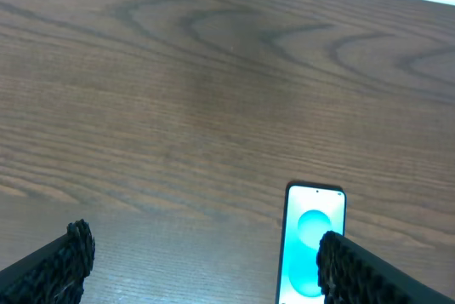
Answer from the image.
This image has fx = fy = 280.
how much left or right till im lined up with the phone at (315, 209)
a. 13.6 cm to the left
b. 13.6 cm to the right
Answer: b
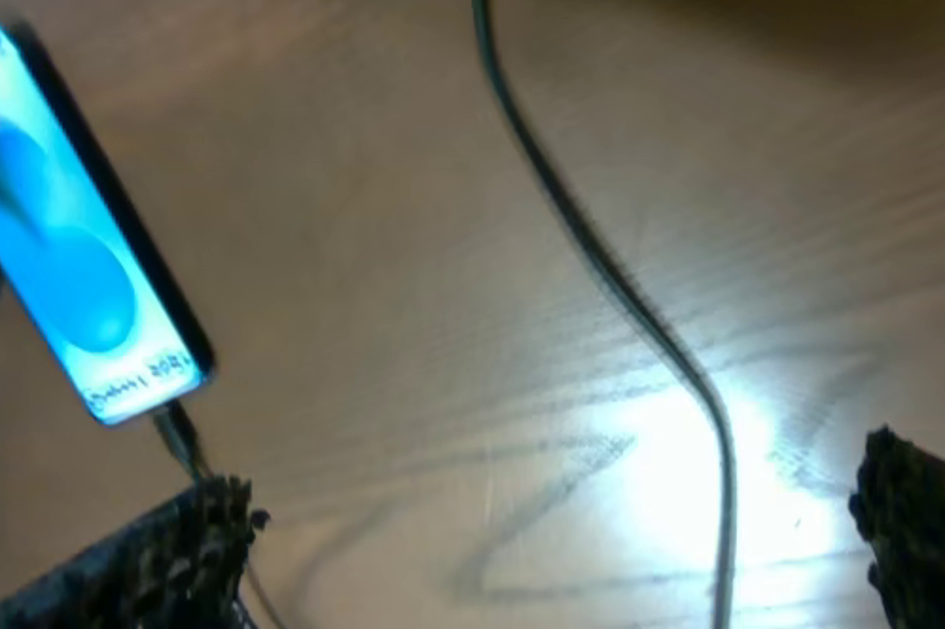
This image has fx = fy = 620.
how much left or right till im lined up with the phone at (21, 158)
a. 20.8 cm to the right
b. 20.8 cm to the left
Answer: b
